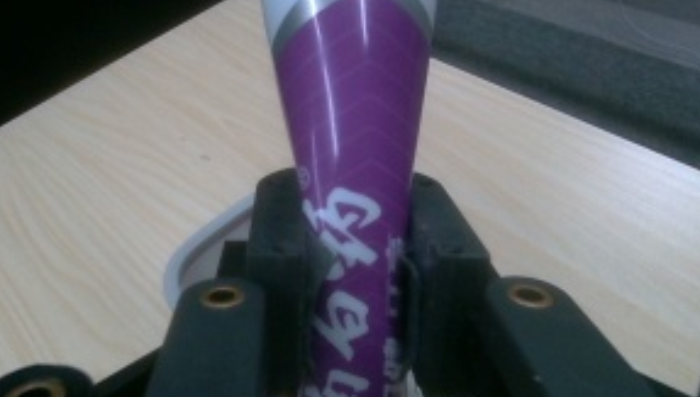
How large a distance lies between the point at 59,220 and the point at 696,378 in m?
0.40

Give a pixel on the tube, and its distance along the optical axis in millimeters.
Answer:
[352, 103], 80 millimeters

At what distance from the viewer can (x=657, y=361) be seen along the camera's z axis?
29.3 cm

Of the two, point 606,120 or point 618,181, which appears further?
point 606,120

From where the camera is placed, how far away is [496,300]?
2.84 inches

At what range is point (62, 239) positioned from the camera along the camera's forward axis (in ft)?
1.18

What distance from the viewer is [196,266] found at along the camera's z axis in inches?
8.35

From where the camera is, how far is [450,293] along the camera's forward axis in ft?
0.25

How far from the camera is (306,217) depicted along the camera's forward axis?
8.4 cm

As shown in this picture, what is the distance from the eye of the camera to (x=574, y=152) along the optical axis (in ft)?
1.27

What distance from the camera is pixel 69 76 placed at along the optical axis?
0.55m

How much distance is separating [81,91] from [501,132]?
0.37m

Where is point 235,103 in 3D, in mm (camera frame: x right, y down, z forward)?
(-98, -81, 443)

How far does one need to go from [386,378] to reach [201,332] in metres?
0.03

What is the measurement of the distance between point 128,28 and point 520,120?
0.45 metres

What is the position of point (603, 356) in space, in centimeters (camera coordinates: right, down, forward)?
(2.8, 1.7, 6.3)

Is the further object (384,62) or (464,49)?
(464,49)

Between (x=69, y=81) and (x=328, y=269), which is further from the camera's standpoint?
(x=69, y=81)
